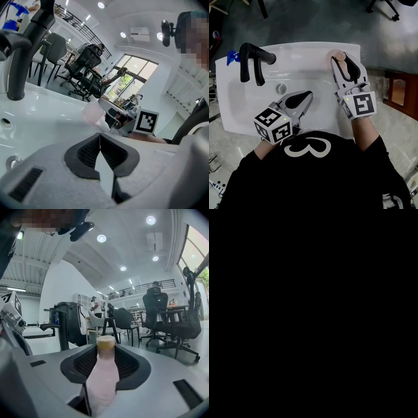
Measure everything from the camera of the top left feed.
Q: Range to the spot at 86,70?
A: About 126.0 centimetres
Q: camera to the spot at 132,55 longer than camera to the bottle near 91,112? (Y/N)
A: Y
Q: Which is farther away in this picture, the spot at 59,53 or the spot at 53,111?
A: The spot at 59,53
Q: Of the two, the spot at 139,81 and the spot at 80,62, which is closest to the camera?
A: The spot at 80,62
